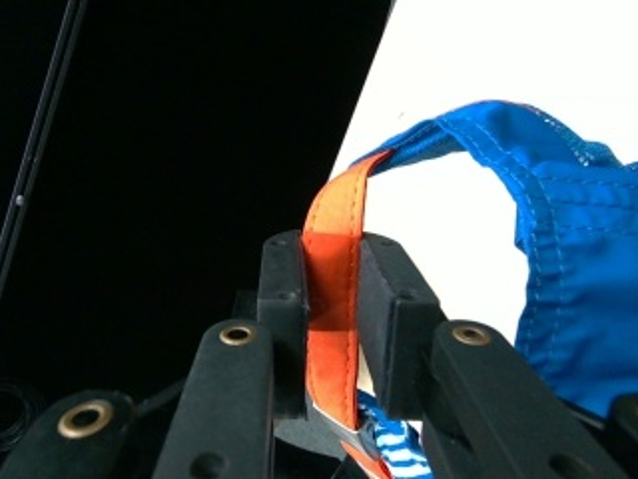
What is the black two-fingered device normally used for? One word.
Gripping
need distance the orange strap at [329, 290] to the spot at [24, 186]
Approx. 44.8 inches
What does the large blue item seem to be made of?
Stitched woven fabric
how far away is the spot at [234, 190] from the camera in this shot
Approx. 50.5 inches
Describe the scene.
A black gripper is pinching a strip of fabric between its two fingers. The strip joins a larger piece of stitched cloth lying on a bright white surface. The area to the left is mostly black.
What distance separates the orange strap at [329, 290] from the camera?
Approx. 4.5 inches
